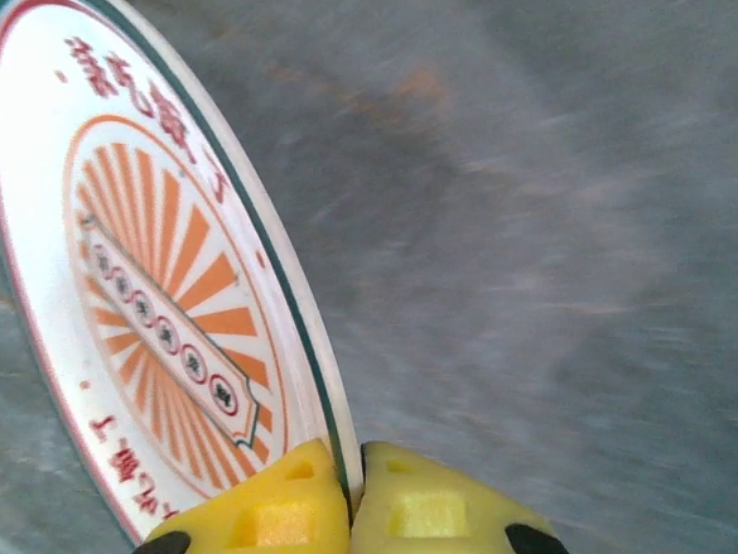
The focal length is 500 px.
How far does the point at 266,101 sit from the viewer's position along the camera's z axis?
169 mm

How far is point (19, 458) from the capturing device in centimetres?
21.2

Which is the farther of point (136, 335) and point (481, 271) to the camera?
point (481, 271)

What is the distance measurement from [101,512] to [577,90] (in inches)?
10.31

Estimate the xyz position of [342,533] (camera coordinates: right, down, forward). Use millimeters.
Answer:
(-3, 32, 61)

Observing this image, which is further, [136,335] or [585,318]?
[585,318]

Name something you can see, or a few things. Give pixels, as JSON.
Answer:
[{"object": "orange sunburst plate", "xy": [148, 297]}]

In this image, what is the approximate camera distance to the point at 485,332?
19.3 cm

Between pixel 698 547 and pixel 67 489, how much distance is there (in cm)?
28.6

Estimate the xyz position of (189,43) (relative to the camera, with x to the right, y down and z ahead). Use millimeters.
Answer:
(-59, -77, 163)

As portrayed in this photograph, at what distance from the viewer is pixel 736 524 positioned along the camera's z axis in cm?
22.0

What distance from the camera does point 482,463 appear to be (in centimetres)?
21.1

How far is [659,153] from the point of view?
173 mm

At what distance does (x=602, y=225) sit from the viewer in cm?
18.1

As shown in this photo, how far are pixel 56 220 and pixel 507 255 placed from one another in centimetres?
15.7

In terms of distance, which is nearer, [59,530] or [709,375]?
[709,375]

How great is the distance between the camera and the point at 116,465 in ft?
0.562

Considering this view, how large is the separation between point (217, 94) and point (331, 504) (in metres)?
0.145
